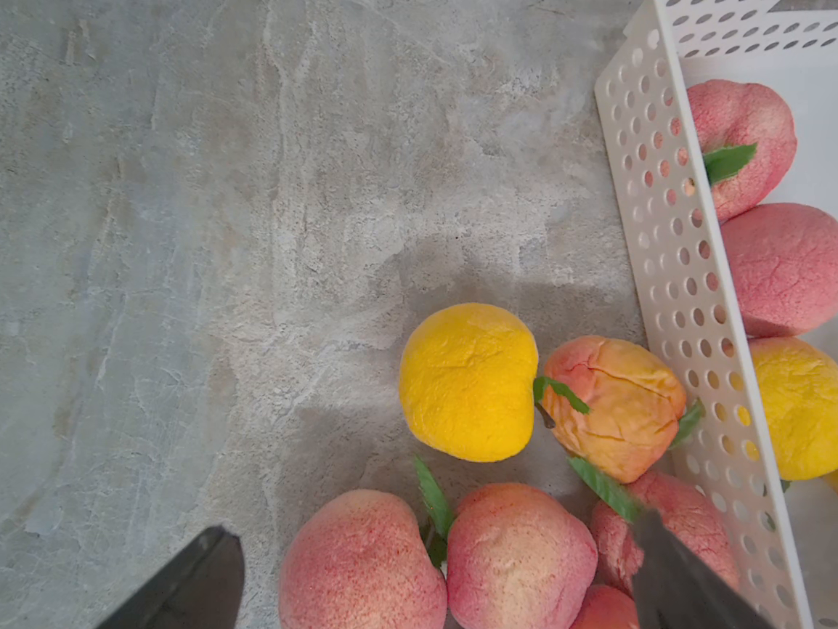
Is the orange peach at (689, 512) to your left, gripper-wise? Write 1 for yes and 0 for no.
0

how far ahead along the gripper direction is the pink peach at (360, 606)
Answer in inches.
The pink peach at (360, 606) lies ahead of the gripper tips, along the gripper axis, by 2.0 inches.

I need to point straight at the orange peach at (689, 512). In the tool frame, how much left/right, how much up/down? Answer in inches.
In the gripper frame, pointing the fingers straight at the orange peach at (689, 512) calls for a shift of 4.5 inches right and 4.4 inches down.

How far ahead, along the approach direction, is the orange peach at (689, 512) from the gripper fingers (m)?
For the fingertips to be even with the orange peach at (689, 512), the arm must advance 0.092 meters.

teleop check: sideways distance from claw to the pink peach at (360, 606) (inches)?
Measured sideways from the fingers, the position of the pink peach at (360, 606) is 1.3 inches left.

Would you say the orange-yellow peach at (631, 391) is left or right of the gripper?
The side of the gripper that the orange-yellow peach at (631, 391) is on is the right.

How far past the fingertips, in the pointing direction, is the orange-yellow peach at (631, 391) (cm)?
Along the gripper's pointing direction, the orange-yellow peach at (631, 391) lies ahead of the fingertips by 11.9 centimeters.

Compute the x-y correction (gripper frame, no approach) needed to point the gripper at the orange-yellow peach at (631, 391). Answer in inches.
The sideways and vertical offset from the gripper's axis to the orange-yellow peach at (631, 391) is 3.5 inches right and 2.6 inches down.

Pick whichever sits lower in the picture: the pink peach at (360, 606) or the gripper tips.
In the picture, the pink peach at (360, 606) appears lower than the gripper tips.

